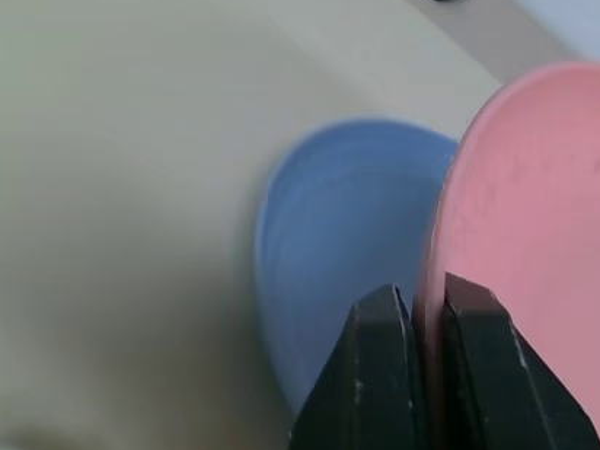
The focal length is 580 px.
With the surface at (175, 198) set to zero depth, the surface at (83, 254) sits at -3 cm.
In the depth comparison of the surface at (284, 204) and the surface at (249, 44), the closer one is the surface at (284, 204).
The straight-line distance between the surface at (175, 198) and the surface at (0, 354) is 8 cm.
